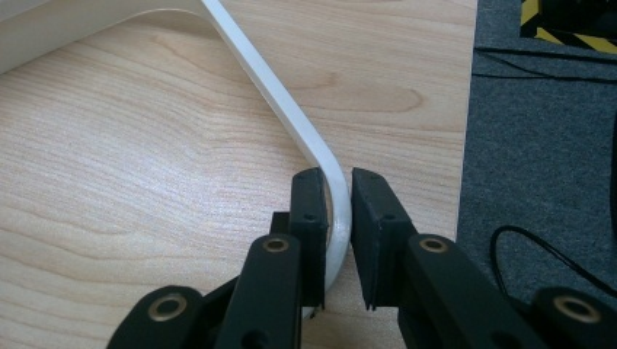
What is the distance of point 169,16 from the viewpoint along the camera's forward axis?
0.167 meters

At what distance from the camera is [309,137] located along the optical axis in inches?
4.22

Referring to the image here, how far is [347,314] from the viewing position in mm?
117

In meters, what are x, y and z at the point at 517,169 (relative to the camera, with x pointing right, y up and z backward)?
(0.529, 0.012, -0.792)

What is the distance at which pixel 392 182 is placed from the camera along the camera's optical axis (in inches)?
5.32

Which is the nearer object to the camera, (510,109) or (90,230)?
(90,230)

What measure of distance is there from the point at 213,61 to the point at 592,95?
109.8 centimetres

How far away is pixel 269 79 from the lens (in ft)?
0.389

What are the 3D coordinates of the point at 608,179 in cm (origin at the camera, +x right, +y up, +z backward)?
(75.1, -1.3, -78.2)

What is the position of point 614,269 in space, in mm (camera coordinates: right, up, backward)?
(699, -218, -717)

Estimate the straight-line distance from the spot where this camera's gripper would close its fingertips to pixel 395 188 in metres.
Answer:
0.036

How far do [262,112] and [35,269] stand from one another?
0.366 ft

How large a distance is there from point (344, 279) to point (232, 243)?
4.6 cm

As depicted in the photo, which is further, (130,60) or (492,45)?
(492,45)

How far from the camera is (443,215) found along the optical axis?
0.130 m

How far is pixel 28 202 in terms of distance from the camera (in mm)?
133

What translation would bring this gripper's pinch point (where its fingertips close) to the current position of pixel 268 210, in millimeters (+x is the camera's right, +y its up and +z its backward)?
(-25, -8, -19)

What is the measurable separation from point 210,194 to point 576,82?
3.657 ft

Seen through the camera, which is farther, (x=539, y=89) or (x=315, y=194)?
(x=539, y=89)

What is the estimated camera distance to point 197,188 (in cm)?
13.5

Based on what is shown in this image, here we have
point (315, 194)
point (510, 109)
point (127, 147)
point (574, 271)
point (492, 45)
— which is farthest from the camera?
point (492, 45)

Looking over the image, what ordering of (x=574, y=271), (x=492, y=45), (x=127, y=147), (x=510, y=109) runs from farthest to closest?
(x=492, y=45)
(x=510, y=109)
(x=574, y=271)
(x=127, y=147)

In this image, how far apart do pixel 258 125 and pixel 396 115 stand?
64 mm

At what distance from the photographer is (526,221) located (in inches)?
29.54

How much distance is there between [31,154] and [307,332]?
0.470 ft

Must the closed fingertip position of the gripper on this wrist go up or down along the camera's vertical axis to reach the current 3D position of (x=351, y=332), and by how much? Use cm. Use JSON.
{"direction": "down", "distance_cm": 5.1}

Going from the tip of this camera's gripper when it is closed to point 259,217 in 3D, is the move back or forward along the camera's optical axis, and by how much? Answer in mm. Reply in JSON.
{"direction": "forward", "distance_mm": 18}
